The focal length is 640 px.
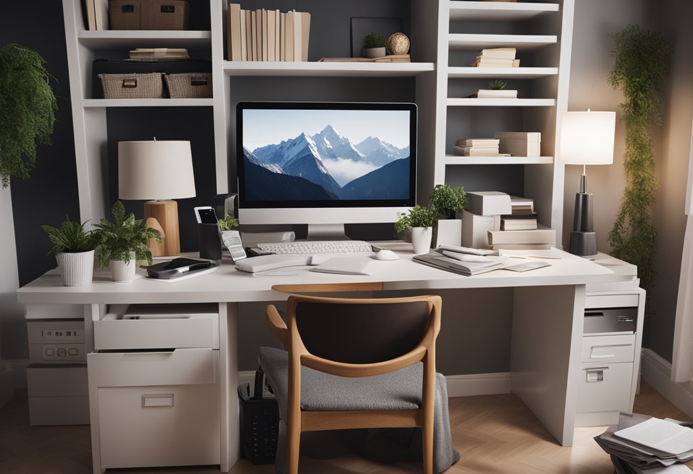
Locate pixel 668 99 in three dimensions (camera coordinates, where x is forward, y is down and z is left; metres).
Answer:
(3.07, -0.66, -1.55)

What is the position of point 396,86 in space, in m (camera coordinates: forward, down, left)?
(3.05, -0.72, -0.24)

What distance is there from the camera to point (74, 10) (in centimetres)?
253

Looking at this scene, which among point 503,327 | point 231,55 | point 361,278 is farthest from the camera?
point 503,327

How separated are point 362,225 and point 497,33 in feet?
3.66

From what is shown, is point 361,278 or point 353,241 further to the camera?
point 353,241

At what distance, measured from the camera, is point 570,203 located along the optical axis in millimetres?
3181

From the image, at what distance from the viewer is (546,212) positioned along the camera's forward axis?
2939 millimetres

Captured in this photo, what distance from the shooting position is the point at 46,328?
2657 millimetres

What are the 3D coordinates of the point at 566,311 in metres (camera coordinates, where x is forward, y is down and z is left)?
(2.53, 0.29, -0.87)

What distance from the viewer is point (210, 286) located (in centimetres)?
220

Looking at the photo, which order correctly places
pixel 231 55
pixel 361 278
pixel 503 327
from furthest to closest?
pixel 503 327
pixel 231 55
pixel 361 278

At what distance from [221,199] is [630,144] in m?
1.95

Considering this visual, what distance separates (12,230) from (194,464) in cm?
146

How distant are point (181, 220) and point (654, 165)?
2.29 metres

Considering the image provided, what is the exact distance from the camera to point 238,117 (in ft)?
8.78

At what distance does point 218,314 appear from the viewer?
87.7 inches

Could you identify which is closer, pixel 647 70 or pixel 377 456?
pixel 377 456

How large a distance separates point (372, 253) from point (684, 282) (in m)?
1.38

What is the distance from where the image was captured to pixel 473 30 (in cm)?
302

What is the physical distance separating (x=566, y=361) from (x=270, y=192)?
1397 millimetres

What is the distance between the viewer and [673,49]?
3006 millimetres

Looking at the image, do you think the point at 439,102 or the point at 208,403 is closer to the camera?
the point at 208,403
